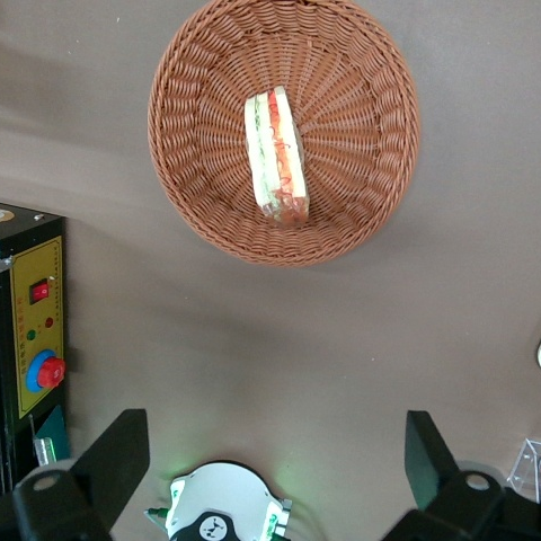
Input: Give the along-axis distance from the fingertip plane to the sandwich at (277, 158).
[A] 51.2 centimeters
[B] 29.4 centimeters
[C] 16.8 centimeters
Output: B
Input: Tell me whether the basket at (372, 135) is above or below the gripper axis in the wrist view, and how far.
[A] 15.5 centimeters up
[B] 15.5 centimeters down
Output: A
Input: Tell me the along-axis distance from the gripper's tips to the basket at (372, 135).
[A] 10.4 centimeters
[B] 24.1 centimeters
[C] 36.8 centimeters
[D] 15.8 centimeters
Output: C
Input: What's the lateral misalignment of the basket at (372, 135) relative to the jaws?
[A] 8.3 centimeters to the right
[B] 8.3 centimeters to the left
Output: A
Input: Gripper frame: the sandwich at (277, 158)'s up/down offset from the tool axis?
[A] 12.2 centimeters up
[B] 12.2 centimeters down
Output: A
